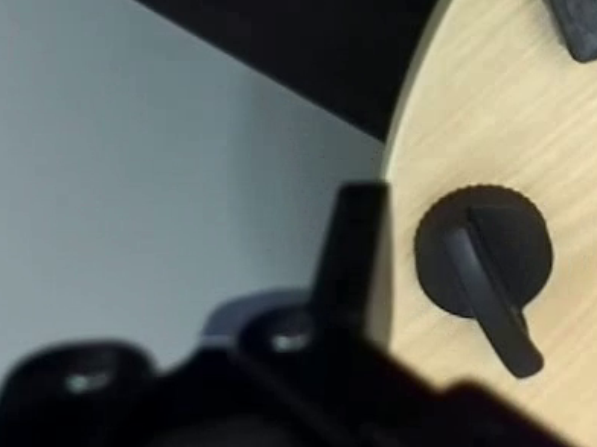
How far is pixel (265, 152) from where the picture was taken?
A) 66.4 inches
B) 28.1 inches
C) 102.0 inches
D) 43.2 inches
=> D
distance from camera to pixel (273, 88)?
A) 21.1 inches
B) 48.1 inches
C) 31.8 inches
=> B
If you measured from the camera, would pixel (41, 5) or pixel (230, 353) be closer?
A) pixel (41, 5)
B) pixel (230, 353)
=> B
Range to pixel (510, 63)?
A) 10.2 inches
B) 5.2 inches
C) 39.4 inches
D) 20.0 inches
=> D
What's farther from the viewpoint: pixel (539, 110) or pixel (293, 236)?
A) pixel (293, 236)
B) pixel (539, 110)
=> A
